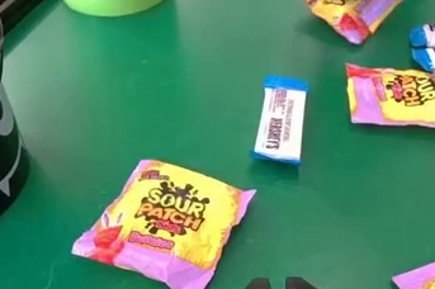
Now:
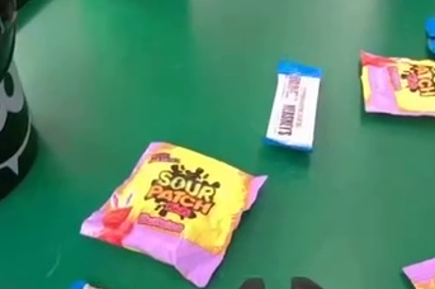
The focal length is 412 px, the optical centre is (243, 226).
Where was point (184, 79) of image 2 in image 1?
[173, 96]
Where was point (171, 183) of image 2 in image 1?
[161, 200]
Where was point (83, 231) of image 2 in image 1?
[74, 251]
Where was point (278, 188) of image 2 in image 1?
[267, 201]
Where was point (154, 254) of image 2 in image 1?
[145, 271]
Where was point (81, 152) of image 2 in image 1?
[72, 172]
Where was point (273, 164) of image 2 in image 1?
[262, 177]
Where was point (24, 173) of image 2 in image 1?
[16, 194]
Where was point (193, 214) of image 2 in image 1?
[183, 231]
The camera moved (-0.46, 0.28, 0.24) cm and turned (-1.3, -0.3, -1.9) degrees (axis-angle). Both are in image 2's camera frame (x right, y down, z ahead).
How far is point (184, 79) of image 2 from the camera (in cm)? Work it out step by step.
Match in image 1: (173, 96)
Lens distortion: small
Without the rotation = (173, 96) rotated by (1.3, 0.3, 1.9) degrees = (179, 84)
Parallax in x = 179 - 184 = -5 px, too small to triangulate
Estimated depth ≈ 30.8 cm
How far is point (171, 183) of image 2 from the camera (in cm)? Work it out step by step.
Match in image 1: (161, 200)
Lens distortion: small
Without the rotation = (161, 200) rotated by (1.3, 0.3, 1.9) degrees = (164, 188)
Parallax in x = 164 - 171 = -7 px, too small to triangulate
Estimated depth ≈ 23.5 cm
